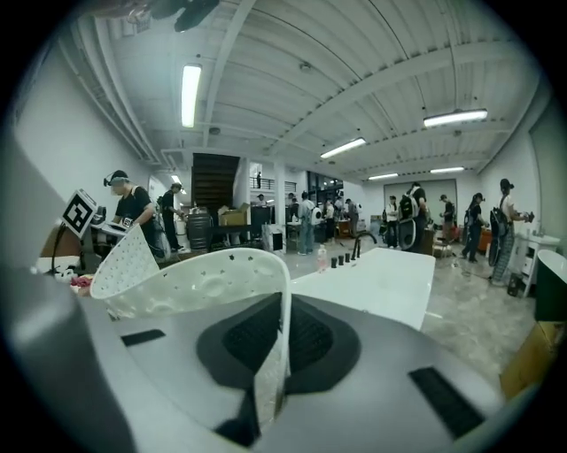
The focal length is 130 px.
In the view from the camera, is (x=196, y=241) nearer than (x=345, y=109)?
No

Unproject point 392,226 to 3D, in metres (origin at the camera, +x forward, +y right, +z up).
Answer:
(3.374, 3.171, 0.021)

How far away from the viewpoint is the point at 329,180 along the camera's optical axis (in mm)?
5558

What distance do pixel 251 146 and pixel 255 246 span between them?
2.690 meters

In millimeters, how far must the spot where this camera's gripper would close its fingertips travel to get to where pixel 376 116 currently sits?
3241

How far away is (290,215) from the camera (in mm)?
4376

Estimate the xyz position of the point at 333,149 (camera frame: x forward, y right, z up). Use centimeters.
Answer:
(281.5, 113.2, 185.8)

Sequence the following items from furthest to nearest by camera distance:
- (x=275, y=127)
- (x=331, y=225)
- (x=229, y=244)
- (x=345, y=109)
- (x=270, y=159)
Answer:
(x=331, y=225) > (x=270, y=159) > (x=229, y=244) > (x=275, y=127) > (x=345, y=109)

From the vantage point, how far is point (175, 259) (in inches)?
95.12

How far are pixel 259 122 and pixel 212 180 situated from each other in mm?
2447

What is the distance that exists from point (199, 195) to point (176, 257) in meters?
2.428

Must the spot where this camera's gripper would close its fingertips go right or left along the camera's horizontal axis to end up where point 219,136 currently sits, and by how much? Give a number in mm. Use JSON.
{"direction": "left", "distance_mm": 1551}

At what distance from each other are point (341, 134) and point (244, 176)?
2774 mm

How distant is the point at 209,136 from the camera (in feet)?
7.999

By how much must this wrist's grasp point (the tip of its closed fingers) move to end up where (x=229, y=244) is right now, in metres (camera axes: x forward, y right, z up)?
(2.865, -1.333, -0.348)

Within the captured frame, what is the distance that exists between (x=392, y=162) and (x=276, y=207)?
4.380 metres

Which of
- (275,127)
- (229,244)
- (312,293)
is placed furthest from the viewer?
(229,244)

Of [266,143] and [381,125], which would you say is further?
[266,143]

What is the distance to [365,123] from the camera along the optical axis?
6.818 feet

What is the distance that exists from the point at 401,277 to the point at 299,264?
2.088 metres

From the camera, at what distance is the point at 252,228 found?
2922 millimetres

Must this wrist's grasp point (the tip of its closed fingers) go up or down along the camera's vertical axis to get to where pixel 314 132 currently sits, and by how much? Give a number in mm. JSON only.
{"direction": "up", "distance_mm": 2220}

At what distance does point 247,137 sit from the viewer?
2738 millimetres

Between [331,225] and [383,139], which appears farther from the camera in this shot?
[331,225]

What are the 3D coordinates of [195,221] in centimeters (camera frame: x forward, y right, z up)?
(282.1, -216.7, 14.4)

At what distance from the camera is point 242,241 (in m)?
3.567

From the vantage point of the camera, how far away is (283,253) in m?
3.451
